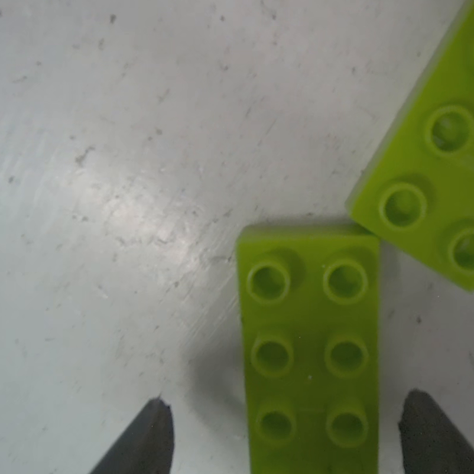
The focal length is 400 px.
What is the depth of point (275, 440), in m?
0.088
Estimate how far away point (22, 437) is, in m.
0.109
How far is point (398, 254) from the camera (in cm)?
9.2
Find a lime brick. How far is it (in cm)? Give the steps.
Location: (310, 364)
Endpoints: (244, 367), (378, 367)
Span in the image = 378 - 244 = 134 px
True span: about 2.9 cm
Depth = focal length * true span / span in the image = 400 * 2.9 / 134 = 8.7 cm
